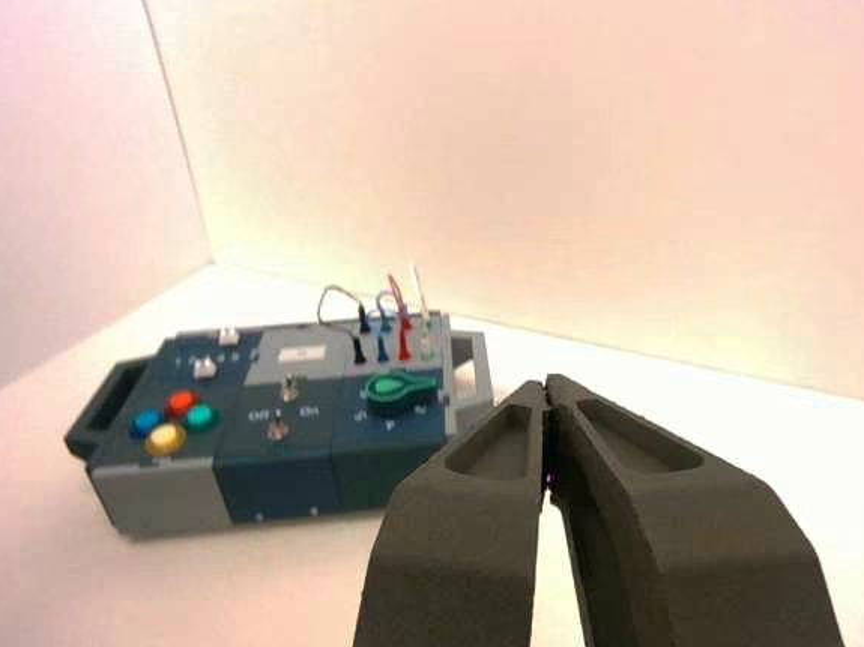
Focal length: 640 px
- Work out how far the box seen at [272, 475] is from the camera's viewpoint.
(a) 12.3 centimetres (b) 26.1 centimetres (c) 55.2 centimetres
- c
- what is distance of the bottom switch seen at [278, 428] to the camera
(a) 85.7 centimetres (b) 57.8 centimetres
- b
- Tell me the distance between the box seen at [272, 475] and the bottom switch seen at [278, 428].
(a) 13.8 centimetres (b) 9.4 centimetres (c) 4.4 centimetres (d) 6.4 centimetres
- c
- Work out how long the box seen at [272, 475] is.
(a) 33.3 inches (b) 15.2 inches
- b
